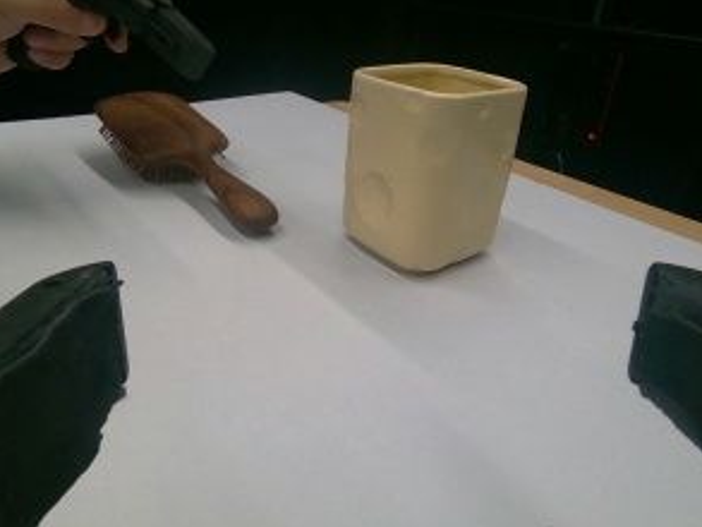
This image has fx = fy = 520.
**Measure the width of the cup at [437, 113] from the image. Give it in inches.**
roughly 3.8 inches

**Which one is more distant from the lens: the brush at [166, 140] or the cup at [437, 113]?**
It's the brush.

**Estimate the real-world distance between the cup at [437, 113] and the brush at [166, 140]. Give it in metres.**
Approximately 0.235 metres.

